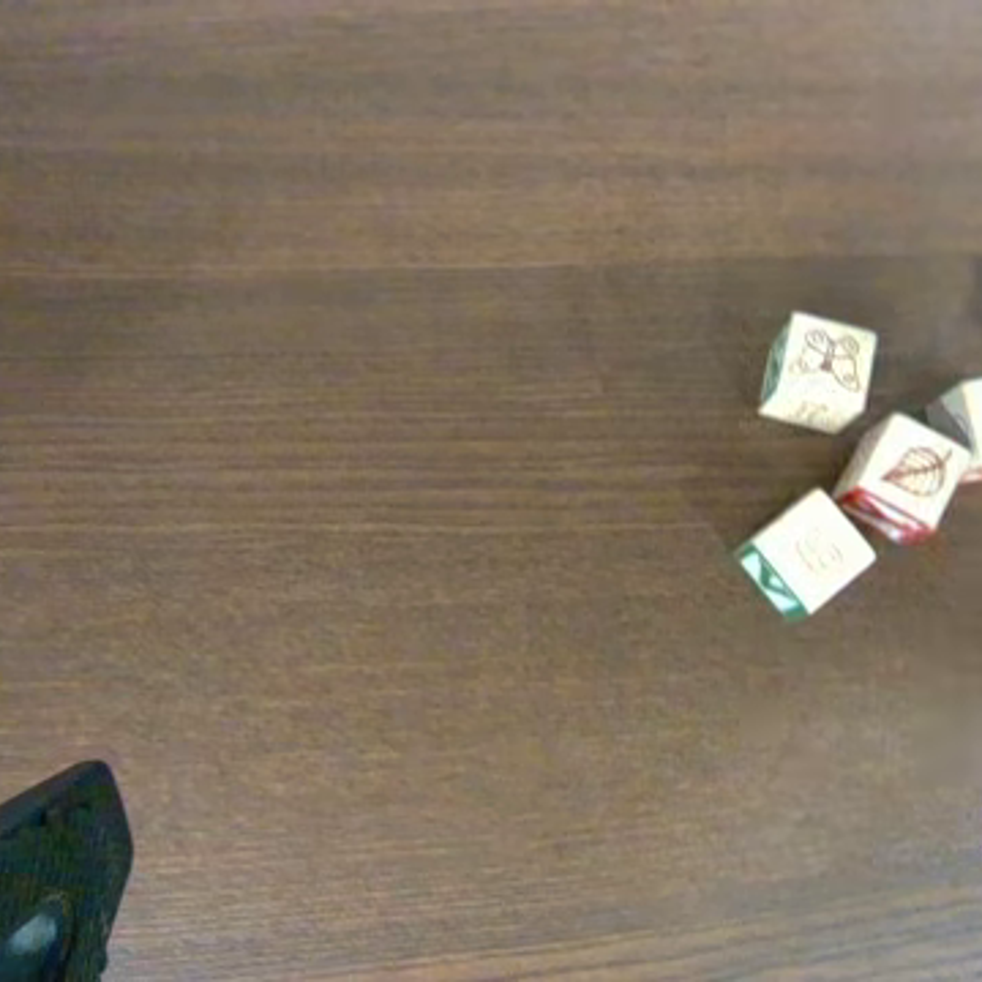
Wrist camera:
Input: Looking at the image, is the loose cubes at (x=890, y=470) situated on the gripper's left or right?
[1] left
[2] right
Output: 2
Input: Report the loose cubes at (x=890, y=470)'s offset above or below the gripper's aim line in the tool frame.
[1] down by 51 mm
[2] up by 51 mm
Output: 1
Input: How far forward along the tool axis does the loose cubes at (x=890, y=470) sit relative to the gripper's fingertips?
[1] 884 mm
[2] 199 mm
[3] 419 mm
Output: 2
